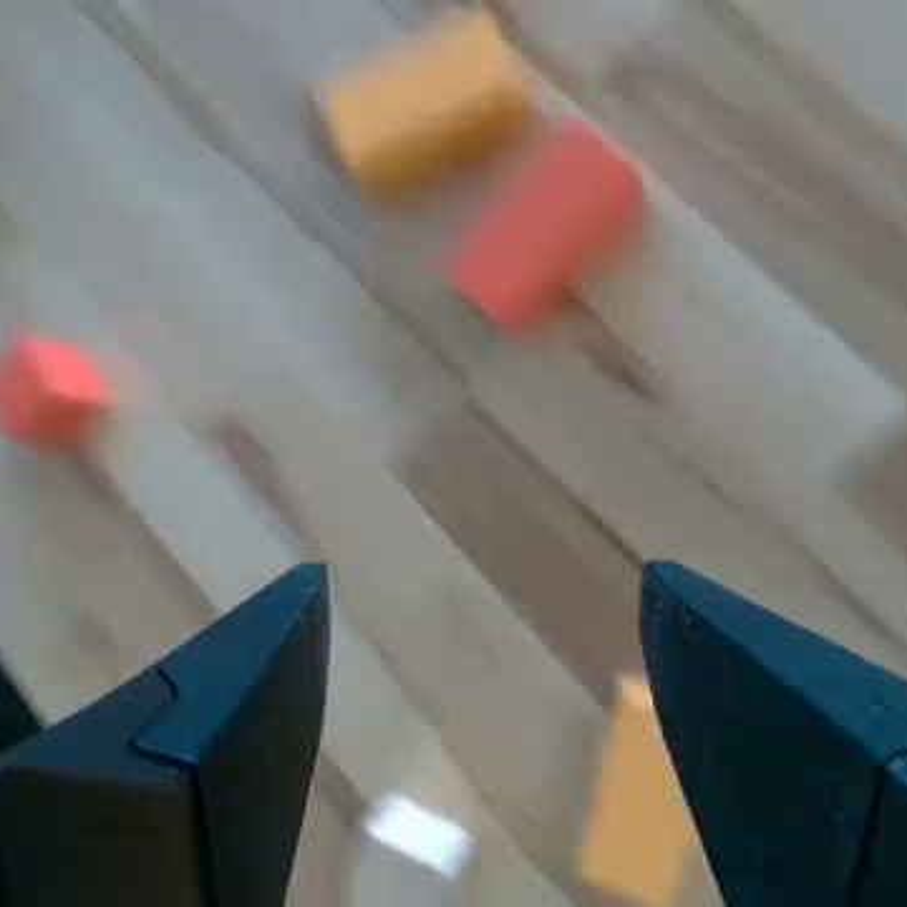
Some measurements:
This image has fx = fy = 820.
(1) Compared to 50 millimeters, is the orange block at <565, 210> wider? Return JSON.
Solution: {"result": false}
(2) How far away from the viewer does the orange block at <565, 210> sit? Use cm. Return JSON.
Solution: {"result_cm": 24.0}
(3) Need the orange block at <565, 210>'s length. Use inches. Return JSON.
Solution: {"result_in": 2.3}
